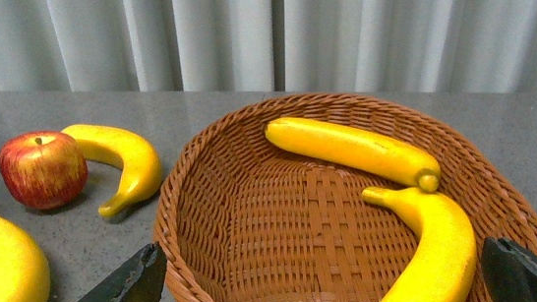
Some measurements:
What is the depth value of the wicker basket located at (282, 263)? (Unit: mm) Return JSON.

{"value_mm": 296}

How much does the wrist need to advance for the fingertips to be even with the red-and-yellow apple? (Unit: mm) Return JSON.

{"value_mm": 219}

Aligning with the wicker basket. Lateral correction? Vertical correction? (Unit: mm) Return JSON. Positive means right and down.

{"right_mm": -6, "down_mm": 145}

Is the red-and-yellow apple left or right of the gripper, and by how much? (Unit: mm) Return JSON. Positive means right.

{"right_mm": -218}

